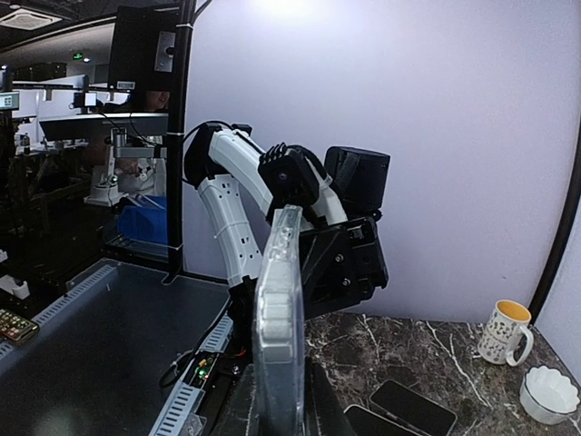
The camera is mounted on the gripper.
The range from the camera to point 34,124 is 100.1 inches.
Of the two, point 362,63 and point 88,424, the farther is point 362,63.
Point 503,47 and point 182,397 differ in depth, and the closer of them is point 182,397.
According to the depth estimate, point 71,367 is 16.1 inches from the camera.
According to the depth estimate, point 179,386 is 17.1 inches from the camera.
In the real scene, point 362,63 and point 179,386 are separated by 27.6 inches, point to point.
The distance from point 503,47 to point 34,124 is 151.8 inches.
